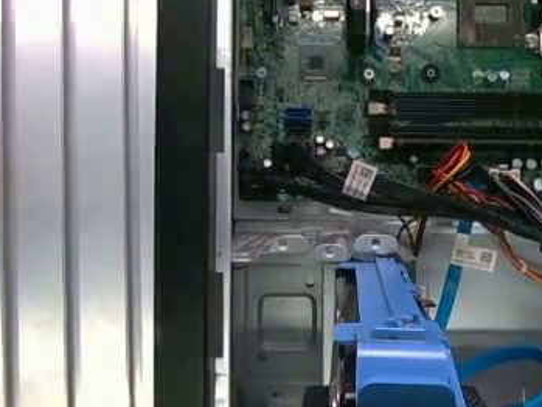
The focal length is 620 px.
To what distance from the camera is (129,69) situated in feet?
1.344

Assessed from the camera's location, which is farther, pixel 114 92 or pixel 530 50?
pixel 114 92

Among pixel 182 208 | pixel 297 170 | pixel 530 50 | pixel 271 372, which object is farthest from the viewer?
pixel 271 372

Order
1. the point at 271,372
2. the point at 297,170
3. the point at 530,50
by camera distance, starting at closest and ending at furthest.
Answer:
the point at 297,170, the point at 530,50, the point at 271,372

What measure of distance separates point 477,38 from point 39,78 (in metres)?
0.281

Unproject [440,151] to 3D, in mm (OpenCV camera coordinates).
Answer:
(102, -31, 363)

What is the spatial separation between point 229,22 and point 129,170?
7.84 inches

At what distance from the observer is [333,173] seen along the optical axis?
316 millimetres

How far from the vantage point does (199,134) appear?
22.7cm

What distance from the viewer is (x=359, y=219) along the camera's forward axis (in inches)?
13.62

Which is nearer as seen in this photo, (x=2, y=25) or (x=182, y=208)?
(x=182, y=208)

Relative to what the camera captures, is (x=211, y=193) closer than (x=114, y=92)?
Yes

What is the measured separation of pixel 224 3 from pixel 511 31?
0.214 meters

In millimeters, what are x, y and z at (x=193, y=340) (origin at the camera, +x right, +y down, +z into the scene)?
(-27, 49, 230)

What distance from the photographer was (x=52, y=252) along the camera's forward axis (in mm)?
417

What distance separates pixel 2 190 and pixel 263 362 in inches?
7.92

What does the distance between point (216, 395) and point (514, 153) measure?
0.764ft

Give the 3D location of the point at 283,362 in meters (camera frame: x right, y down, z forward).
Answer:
(0.009, 0.101, 0.399)

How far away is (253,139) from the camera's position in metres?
0.381

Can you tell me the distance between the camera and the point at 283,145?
34.0cm

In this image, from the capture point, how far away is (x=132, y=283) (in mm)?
413

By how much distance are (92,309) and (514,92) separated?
0.301 meters

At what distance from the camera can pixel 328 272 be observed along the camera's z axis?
0.395m
